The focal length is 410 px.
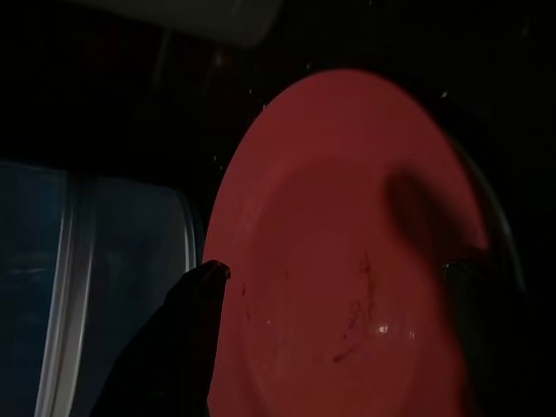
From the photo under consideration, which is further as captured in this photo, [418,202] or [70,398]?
[70,398]

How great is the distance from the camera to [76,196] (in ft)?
1.09

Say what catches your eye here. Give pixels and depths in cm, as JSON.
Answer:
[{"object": "plate", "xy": [344, 380], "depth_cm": 17.1}]

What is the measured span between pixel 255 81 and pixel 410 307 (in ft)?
0.72

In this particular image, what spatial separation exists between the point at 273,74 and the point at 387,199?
15.7 centimetres

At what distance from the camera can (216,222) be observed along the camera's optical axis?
0.905 feet

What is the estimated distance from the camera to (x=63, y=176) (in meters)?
0.34

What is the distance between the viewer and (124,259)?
0.34 meters

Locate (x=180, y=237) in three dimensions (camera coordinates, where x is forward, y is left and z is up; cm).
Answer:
(36.1, 8.5, -2.6)

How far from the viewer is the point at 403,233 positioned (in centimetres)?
15.3

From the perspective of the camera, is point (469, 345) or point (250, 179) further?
point (250, 179)

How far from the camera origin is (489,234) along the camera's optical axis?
11.8 cm

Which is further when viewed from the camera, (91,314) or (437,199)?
(91,314)

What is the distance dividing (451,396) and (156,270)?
277mm

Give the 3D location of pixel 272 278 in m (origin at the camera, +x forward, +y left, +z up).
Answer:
(0.232, 0.003, -0.039)

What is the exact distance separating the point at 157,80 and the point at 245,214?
0.961ft

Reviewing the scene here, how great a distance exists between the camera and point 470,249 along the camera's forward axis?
120 mm

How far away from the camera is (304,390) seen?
0.636 ft
